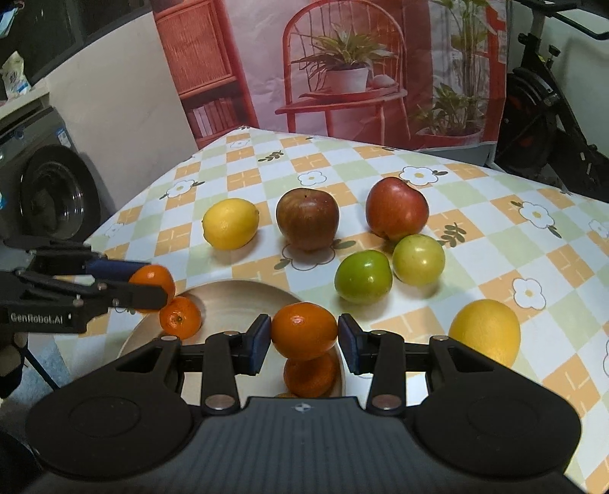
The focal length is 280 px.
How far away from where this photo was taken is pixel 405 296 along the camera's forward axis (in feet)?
0.787

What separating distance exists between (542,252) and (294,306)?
0.289 meters

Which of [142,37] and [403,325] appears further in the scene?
[142,37]

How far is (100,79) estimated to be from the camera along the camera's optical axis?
2.645ft

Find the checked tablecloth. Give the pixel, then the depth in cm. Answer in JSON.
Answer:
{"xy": [495, 236], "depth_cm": 26.8}

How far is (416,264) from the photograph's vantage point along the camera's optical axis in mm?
219

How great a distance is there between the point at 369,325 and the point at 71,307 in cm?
21.6

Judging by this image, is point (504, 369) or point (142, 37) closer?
point (504, 369)

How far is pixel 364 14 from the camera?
0.634 meters

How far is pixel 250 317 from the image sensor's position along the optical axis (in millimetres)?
245

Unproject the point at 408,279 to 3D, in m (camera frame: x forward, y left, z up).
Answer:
(0.228, -0.090, -0.024)

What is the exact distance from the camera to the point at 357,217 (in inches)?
12.96

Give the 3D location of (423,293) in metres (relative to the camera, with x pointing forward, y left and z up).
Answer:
(0.238, -0.109, -0.039)

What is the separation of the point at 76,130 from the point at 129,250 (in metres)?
1.097

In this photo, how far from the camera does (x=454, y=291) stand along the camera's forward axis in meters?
0.232

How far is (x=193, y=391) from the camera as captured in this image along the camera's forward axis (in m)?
0.192

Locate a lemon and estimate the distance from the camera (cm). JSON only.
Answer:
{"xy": [230, 223], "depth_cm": 29.0}

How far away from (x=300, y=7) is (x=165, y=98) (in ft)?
2.179

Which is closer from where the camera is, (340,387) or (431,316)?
(340,387)
